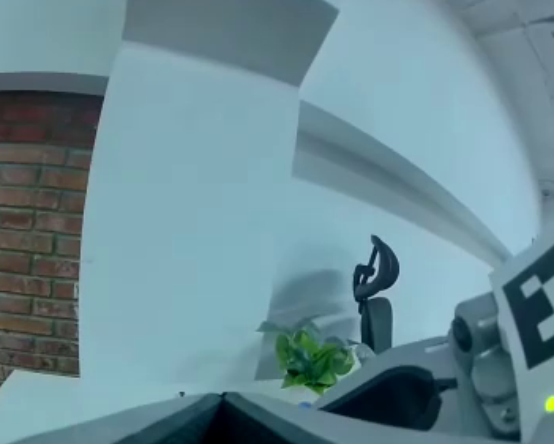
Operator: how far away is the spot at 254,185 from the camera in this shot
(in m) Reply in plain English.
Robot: The spot at 254,185 has a depth from the camera of 0.522 m.
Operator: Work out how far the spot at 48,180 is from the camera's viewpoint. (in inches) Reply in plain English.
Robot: The camera is separated from the spot at 48,180 by 18.1 in.
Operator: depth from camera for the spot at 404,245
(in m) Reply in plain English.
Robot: In this image, the depth of the spot at 404,245 is roughly 1.101 m.
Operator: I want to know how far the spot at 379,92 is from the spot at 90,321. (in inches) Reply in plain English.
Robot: distance from the spot at 379,92 to the spot at 90,321 is roughly 40.3 in
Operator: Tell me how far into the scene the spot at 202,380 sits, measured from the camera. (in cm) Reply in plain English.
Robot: The camera sees the spot at 202,380 at a depth of 44.8 cm.
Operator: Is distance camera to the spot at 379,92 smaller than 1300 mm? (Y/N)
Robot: Y
